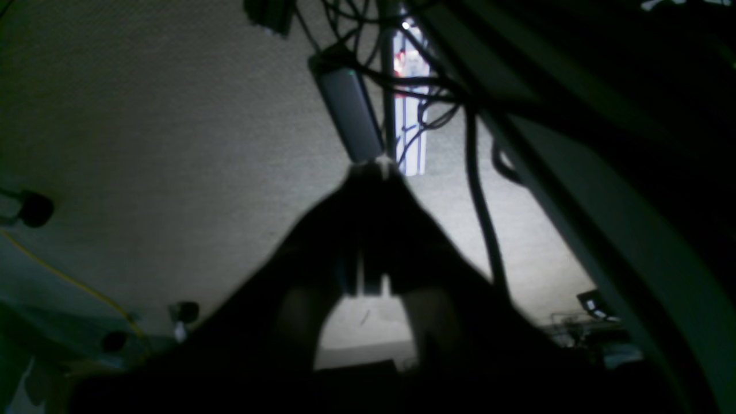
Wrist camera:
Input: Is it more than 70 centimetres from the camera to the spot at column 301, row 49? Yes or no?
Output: no
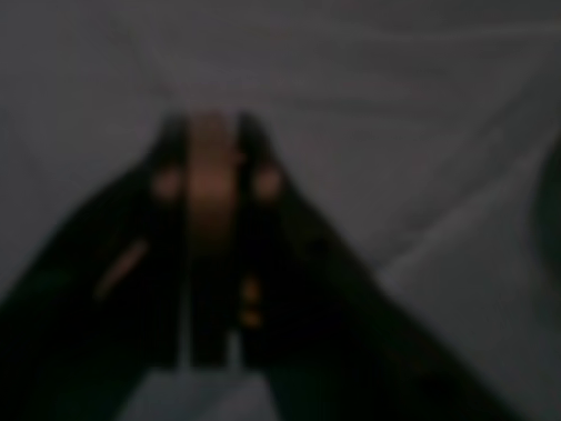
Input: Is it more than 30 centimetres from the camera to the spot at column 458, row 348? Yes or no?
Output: no
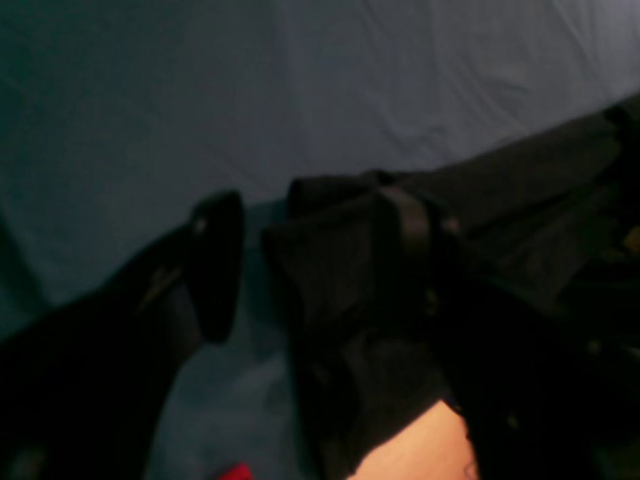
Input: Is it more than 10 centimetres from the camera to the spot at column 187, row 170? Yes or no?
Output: yes
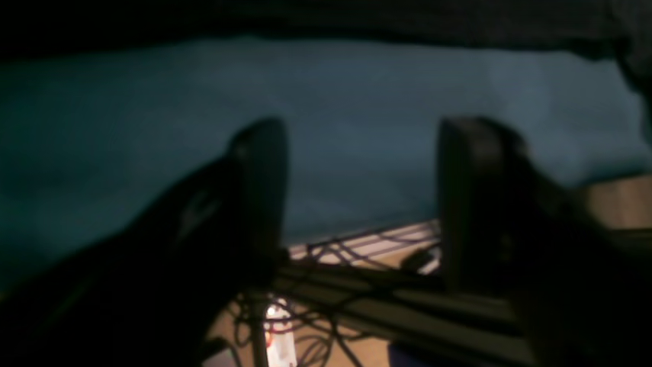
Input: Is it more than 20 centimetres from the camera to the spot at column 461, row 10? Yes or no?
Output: yes
